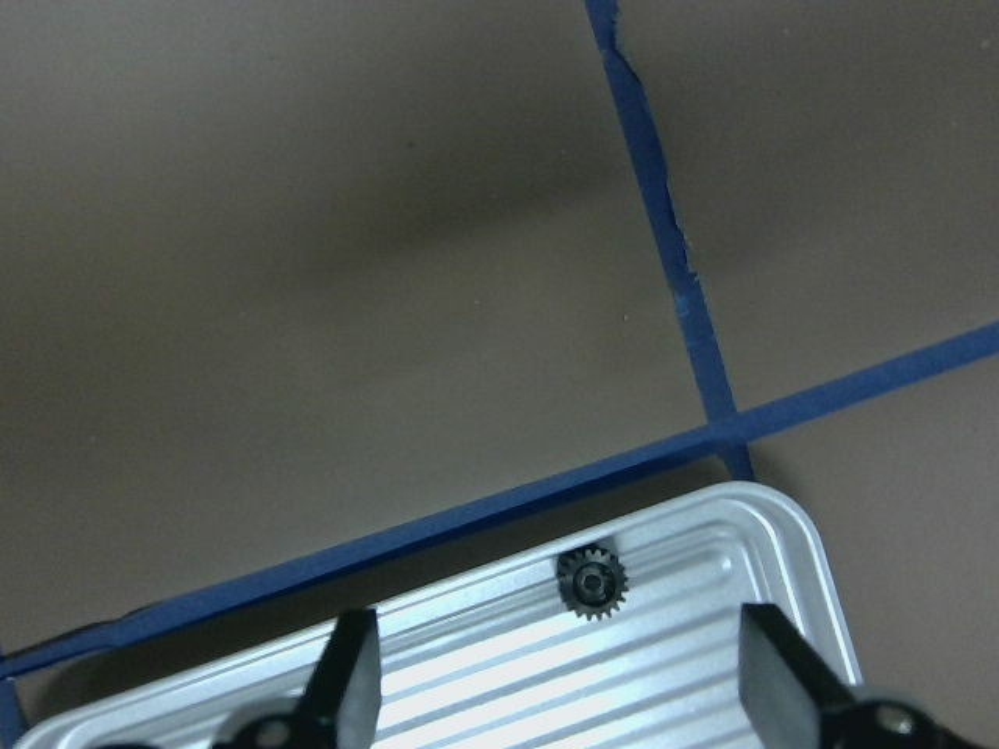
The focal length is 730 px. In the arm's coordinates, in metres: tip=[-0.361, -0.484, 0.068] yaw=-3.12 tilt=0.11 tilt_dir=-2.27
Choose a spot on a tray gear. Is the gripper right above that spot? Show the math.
Tray gear: pixel (592, 582)
Spot straight below the gripper: (529, 563)
Gap right in the image ≈ 0.019 m
Gap up in the image ≈ -0.007 m
Image right, in the arm's axes = (cos(yaw), sin(yaw)) = (cos(-3.12), sin(-3.12)) = (-1.000, -0.022)
Image up, in the arm's axes = (-sin(yaw), cos(yaw)) = (0.022, -1.000)
Move = gap right × image right + gap up × image up = 0.019 × (-1.000, -0.022) + (-0.007) × (0.022, -1.000) = (-0.019, 0.007) m
New position = tip + move = (-0.361, -0.484) + (-0.019, 0.007) = (-0.380, -0.477) m
Length of the move = √((-0.019)² + 0.007²) = 0.02025 m
Lined up (within 0.02 m)? 0.02025 ≥ 0.02, so no
